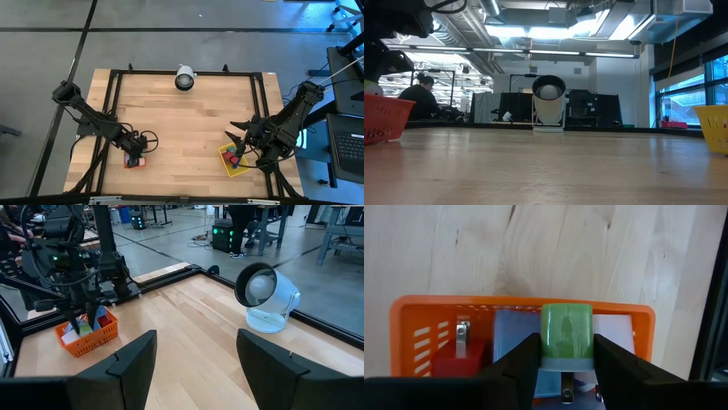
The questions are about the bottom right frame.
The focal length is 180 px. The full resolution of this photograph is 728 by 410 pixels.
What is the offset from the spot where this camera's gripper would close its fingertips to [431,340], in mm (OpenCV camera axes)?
(-80, 0, 1)

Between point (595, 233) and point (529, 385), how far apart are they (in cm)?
14.7

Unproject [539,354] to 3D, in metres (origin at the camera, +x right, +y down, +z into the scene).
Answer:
(-0.004, 0.022, 0.092)

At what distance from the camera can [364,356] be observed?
134 mm

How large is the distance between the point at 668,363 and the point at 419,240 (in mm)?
265

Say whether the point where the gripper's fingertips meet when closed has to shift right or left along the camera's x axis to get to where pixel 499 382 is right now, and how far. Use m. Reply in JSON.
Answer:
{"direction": "left", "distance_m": 0.022}

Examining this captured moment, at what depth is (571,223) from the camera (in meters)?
0.162

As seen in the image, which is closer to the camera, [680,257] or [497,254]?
[497,254]

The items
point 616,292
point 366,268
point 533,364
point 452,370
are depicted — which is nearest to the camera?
point 533,364

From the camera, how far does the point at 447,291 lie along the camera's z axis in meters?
0.143

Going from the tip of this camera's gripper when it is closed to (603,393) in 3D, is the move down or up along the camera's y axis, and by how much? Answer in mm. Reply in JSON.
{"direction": "down", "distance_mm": 20}

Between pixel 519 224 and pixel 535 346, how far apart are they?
0.360ft

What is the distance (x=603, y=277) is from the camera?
0.572ft

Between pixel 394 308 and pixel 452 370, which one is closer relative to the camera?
pixel 394 308

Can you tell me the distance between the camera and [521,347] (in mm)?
84

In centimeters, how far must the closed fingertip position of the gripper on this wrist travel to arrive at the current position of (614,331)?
3.2

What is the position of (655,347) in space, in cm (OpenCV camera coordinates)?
(11.7, 4.1, 19.8)

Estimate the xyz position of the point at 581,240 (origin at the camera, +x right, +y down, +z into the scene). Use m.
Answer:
(0.030, -0.062, 0.166)

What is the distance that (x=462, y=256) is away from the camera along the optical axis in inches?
5.64

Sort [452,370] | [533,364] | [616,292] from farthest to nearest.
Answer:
[616,292] > [452,370] > [533,364]

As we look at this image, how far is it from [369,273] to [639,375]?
0.584ft

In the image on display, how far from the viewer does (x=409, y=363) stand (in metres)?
0.093

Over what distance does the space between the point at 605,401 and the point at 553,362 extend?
29mm

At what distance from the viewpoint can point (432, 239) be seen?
5.41 inches

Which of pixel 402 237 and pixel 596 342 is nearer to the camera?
pixel 596 342

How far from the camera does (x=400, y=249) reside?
133mm

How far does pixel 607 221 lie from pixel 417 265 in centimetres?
16.4
